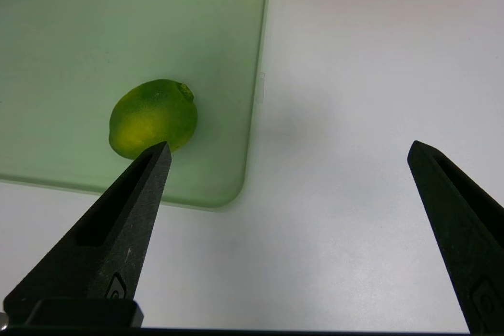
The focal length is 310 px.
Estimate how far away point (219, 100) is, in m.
0.317
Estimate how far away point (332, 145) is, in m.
0.302
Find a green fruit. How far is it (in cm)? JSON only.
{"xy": [153, 118], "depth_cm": 26.1}
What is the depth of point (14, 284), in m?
0.336
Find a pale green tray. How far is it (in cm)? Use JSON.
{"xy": [55, 49], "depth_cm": 34.2}
